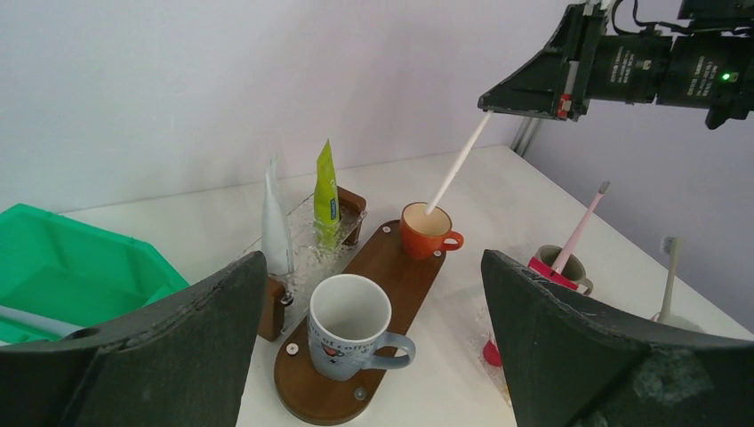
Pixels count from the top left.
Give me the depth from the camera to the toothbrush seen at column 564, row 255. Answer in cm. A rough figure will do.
Roughly 52 cm from the viewpoint.
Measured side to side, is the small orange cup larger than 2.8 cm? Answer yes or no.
Yes
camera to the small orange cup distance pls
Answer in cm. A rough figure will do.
50 cm from the camera.
